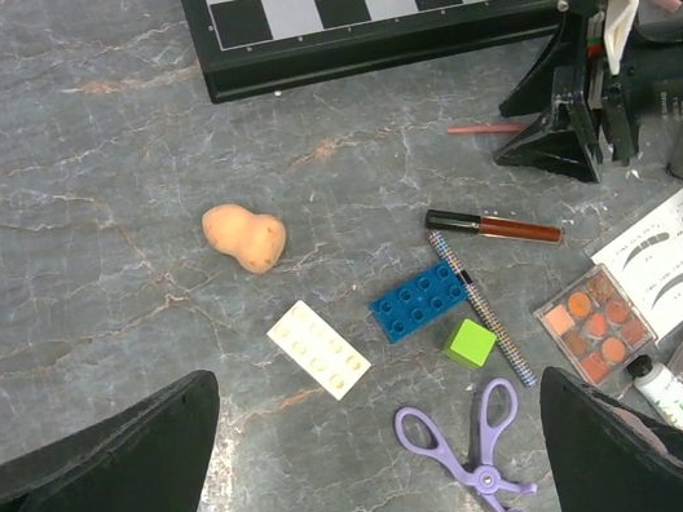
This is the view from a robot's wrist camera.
To check whether a tray fits between them, you run a ruler from the orange palette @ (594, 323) toward the gloss tube. Which way in the picture does it point, left or right? Answer: left
For someone opposite the camera, to bring the orange palette closer to the gloss tube, should I say move it to your right or left? Answer: right
